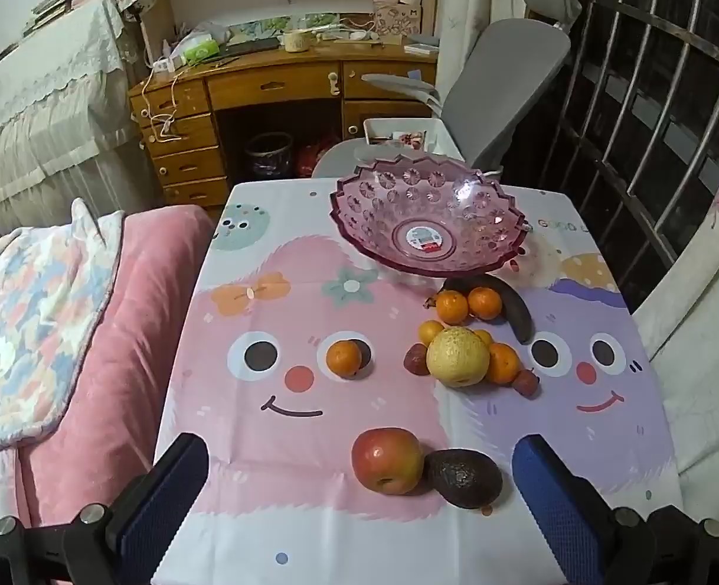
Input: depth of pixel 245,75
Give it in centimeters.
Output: 110.6 centimeters
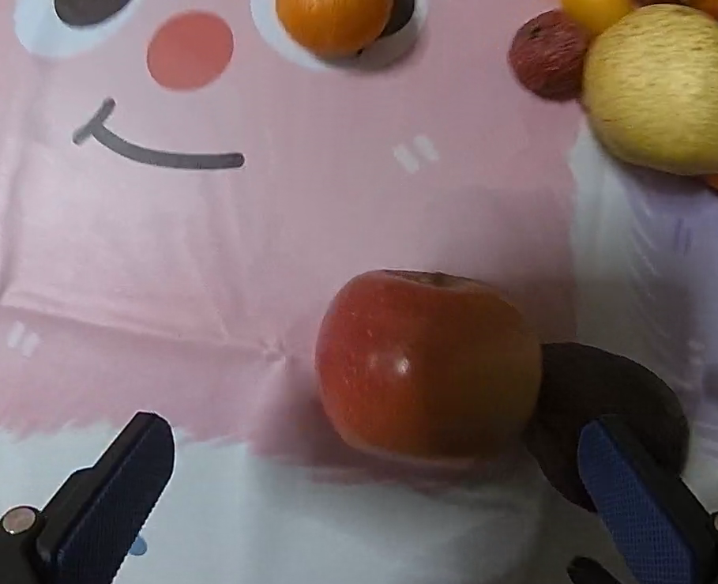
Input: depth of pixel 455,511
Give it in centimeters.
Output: 18.7 centimeters
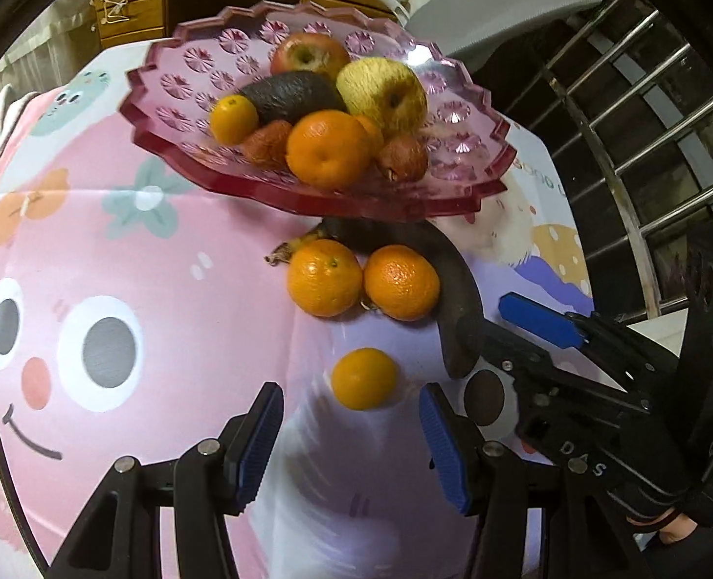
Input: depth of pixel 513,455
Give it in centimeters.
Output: 6.8 centimeters
